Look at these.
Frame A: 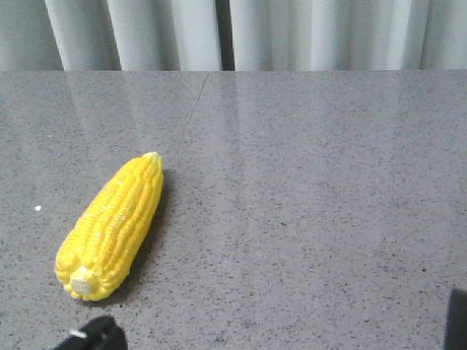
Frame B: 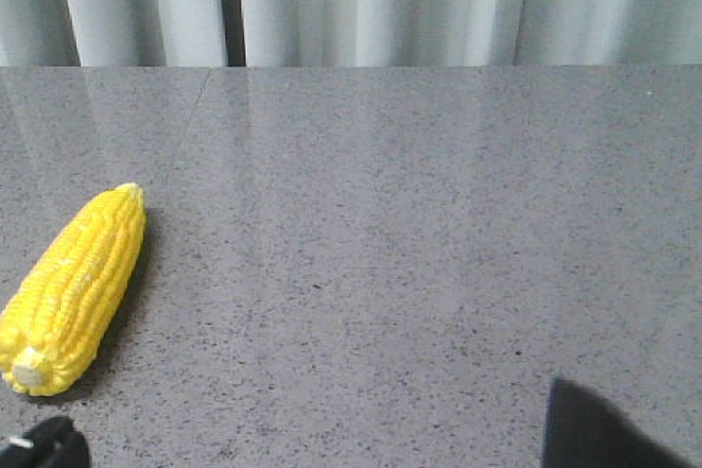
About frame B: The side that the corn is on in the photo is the left.
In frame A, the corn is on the left.
